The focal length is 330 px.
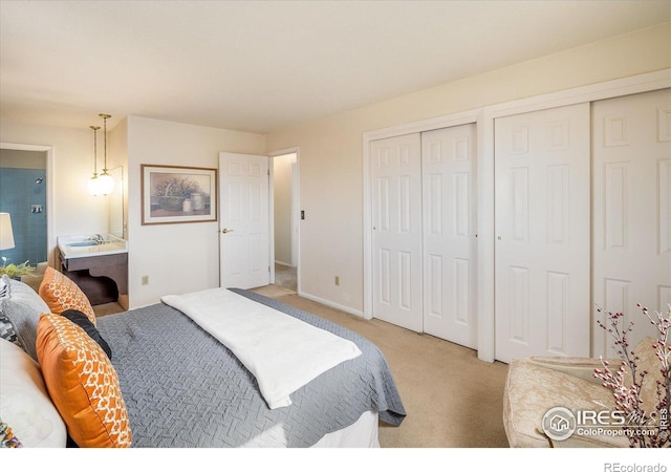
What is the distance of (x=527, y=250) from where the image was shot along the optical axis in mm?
2504

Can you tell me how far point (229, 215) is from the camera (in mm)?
4641

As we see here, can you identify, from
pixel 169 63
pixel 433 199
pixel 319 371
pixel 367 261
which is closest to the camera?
pixel 319 371

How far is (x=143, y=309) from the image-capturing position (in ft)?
7.50

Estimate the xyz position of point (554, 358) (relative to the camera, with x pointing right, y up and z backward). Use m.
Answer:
(1.16, -0.65, -1.76)

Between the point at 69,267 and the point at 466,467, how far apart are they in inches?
155

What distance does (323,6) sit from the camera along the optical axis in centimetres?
178

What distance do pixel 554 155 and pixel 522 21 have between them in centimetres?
92

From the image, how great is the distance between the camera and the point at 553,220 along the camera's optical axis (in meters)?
2.38

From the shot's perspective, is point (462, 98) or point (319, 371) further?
point (462, 98)

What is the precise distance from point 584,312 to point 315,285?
2.88m

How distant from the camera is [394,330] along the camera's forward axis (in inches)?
131

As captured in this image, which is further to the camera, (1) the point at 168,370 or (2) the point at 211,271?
(2) the point at 211,271

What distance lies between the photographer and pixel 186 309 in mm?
2152

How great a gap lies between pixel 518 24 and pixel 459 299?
6.80 feet

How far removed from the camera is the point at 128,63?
247cm

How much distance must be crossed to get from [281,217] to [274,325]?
5.30m

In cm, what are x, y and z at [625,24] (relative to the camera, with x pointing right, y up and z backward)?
(170, 124, -195)

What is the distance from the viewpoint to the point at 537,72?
2.39 m

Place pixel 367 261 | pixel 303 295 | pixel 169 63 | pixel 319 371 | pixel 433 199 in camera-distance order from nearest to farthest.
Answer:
pixel 319 371
pixel 169 63
pixel 433 199
pixel 367 261
pixel 303 295

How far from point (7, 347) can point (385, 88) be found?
118 inches

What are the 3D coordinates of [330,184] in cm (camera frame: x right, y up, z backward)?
(-6, 63, -403)

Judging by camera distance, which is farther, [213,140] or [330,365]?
[213,140]
